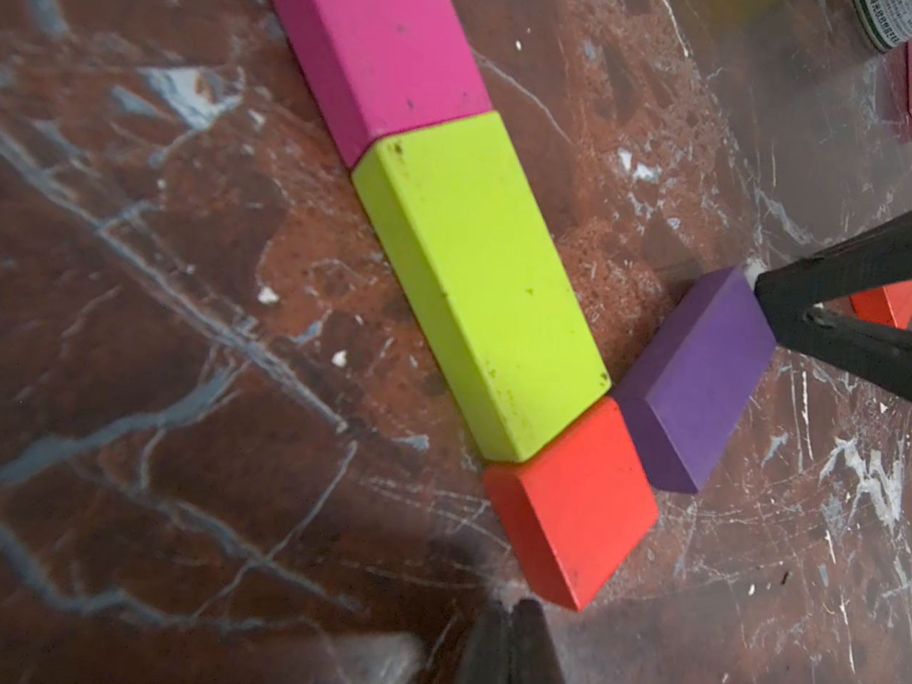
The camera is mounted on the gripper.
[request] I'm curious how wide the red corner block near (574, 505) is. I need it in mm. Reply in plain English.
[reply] Something like 33 millimeters.
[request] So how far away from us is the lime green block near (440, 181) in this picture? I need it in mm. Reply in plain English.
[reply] It's about 88 millimeters away.
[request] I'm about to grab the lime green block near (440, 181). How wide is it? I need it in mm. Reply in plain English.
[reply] I'd say 31 millimeters.
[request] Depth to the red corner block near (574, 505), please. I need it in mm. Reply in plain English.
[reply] About 97 millimeters from the camera.
